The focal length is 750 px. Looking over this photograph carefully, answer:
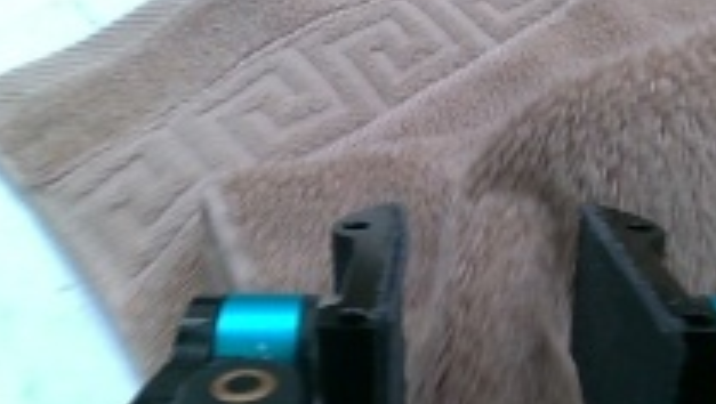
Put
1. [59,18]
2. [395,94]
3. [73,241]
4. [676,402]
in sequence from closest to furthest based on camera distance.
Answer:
[676,402] < [73,241] < [395,94] < [59,18]

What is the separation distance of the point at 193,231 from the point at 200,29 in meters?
0.086

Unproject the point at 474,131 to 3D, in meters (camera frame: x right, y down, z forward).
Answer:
(0.036, -0.021, 0.226)

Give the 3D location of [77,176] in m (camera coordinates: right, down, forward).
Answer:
(-0.082, -0.007, 0.226)

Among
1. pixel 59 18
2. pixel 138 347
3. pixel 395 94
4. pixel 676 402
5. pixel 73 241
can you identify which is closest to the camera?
pixel 676 402

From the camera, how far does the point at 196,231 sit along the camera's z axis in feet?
0.691

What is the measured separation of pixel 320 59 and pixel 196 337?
176 mm

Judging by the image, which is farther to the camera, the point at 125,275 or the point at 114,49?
the point at 114,49

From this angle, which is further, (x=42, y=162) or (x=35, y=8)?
(x=35, y=8)

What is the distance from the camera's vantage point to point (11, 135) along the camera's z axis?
23.7cm

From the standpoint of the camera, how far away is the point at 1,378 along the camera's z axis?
188 mm

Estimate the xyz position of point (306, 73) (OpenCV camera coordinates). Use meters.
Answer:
(-0.016, -0.042, 0.247)

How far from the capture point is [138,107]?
243 mm

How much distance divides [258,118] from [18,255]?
78mm

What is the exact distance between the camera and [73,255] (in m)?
0.209

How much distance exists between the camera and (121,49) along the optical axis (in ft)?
0.852

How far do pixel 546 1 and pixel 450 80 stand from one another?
0.053m

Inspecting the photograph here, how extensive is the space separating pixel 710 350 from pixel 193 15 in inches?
9.07

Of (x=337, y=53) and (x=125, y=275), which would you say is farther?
(x=337, y=53)

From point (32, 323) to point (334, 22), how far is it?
0.449 feet

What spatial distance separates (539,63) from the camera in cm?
24.4

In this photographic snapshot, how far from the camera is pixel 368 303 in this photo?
0.268 ft

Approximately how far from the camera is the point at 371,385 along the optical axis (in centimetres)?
7.9
